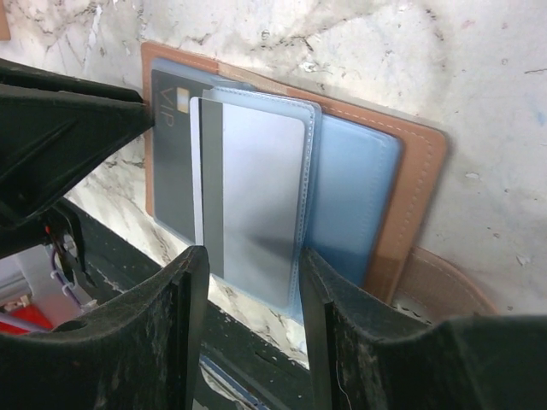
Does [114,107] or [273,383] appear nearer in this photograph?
[114,107]

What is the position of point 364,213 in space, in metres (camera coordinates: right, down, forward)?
(0.032, 0.003, 0.133)

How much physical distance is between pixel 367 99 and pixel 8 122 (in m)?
0.151

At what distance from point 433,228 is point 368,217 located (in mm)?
21

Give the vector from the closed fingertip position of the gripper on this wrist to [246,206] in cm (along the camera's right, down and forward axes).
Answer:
(-0.3, -1.9, 1.4)

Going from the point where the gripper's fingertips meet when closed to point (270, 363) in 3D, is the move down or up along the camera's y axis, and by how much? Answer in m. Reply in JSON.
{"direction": "down", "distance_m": 0.075}

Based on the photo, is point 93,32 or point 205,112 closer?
point 205,112

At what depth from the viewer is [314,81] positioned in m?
0.134

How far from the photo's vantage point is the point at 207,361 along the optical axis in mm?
275

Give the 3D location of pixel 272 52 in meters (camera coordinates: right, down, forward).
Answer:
(-0.001, -0.058, 0.142)

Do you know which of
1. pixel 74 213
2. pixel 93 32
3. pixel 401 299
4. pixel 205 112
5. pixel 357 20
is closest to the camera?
pixel 357 20

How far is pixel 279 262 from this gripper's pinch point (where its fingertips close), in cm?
1.8

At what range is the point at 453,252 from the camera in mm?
121

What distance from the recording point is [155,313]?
8.2 centimetres

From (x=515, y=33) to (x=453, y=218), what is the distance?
5.3 centimetres

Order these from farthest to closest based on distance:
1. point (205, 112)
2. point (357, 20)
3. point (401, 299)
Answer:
1. point (205, 112)
2. point (401, 299)
3. point (357, 20)

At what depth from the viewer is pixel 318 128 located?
0.431 ft

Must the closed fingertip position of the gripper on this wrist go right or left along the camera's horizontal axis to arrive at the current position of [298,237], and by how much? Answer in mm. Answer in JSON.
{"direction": "right", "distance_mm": 19}

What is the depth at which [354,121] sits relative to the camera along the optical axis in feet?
0.417

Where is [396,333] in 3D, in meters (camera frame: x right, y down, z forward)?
(0.022, 0.023, 0.066)

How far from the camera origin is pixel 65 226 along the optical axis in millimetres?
381

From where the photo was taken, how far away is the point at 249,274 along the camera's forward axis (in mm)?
176

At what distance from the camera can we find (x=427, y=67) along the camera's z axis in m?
0.108

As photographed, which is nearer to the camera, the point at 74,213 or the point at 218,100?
the point at 218,100

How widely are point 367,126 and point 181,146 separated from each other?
0.327 feet

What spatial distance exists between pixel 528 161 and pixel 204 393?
283mm

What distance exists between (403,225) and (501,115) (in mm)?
45
